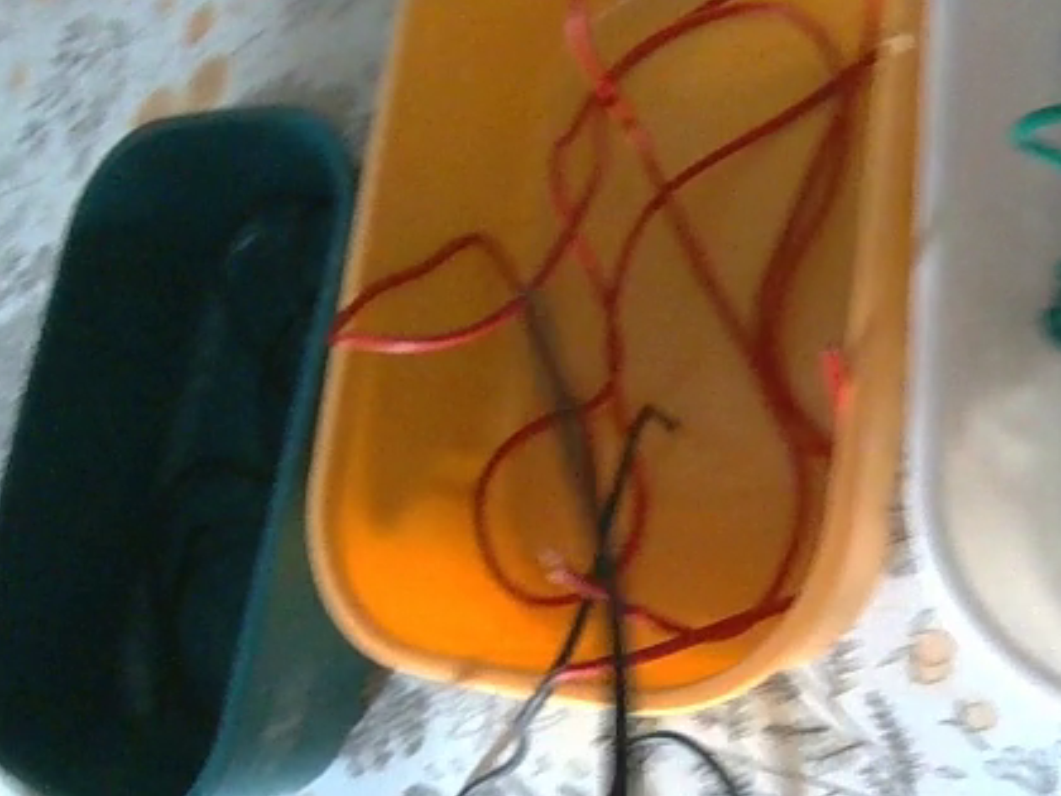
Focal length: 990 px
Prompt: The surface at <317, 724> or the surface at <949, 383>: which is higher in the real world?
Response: the surface at <949, 383>

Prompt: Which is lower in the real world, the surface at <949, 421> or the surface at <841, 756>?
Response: the surface at <841, 756>

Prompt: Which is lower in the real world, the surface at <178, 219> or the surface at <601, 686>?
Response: the surface at <178, 219>

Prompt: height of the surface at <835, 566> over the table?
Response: around 64 mm

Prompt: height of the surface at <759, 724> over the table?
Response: around 0 mm

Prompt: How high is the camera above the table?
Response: around 259 mm

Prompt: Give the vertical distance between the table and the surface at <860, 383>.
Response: around 65 mm

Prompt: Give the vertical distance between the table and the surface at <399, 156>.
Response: around 60 mm

